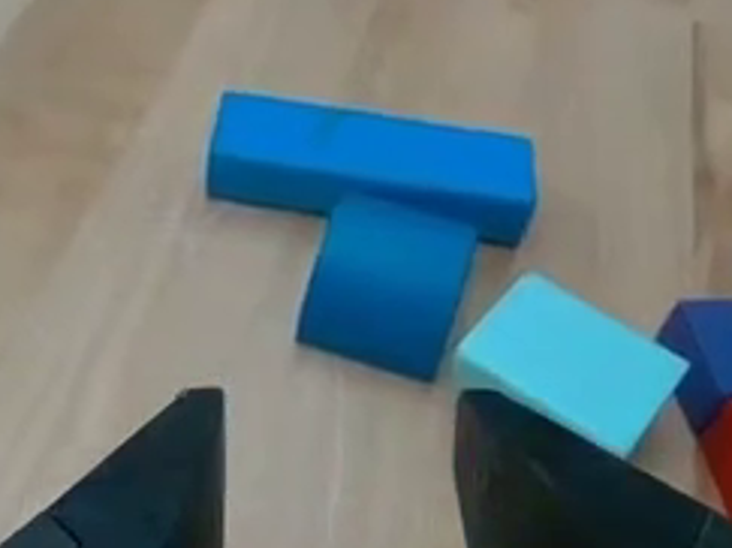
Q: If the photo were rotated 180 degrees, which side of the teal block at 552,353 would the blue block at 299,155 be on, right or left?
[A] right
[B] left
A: A
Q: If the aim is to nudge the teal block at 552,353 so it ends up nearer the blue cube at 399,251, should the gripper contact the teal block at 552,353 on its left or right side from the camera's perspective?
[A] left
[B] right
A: B
